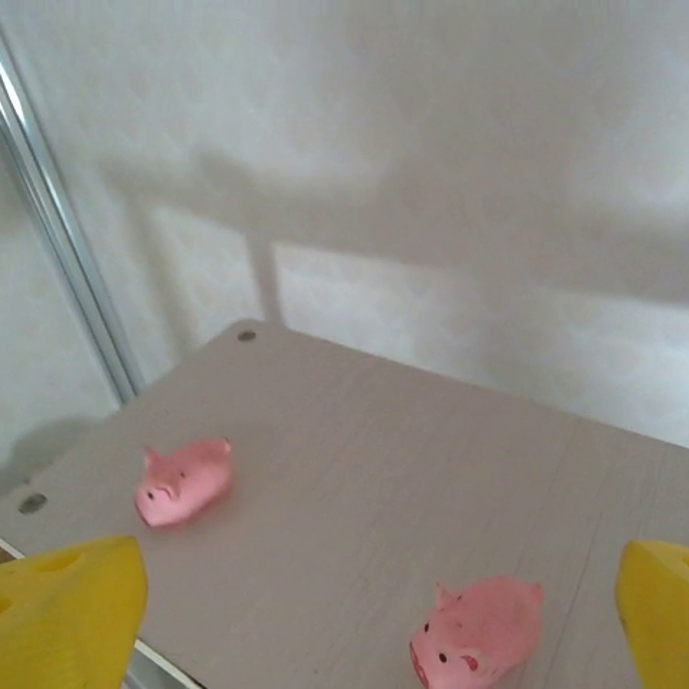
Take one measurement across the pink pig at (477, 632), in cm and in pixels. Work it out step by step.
True span ≈ 4.3 cm
Opposite edges: (415, 632), (538, 632)
Span in the image = 538 − 415 = 123 px
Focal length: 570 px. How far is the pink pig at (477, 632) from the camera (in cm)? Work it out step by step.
Distance from the camera = focal length × true span ÷ span in the image = 570 × 4.3 ÷ 123 = 19.9 cm
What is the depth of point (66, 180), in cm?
60.6
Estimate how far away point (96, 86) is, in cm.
50.3
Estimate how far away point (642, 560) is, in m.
0.085
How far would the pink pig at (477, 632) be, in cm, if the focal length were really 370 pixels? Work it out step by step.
Distance from the camera = focal length × true span ÷ span in the image = 370 × 4.3 ÷ 123 = 12.9 cm
